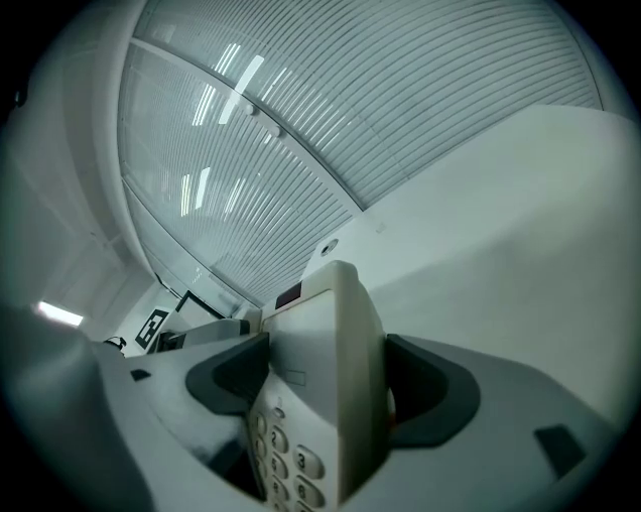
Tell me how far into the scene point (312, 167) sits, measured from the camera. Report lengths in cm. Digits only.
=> 37.5
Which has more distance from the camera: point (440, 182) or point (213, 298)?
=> point (213, 298)
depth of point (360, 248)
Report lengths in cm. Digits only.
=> 28.9
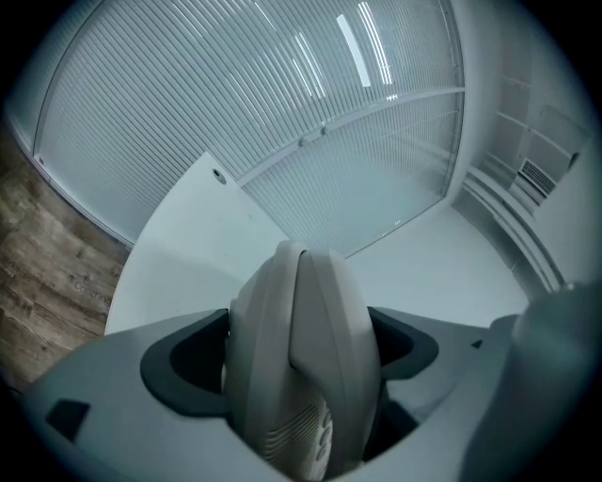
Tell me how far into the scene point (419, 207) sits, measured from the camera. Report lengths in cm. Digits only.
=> 112.4
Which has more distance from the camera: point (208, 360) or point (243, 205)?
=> point (243, 205)
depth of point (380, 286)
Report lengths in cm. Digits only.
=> 111.7
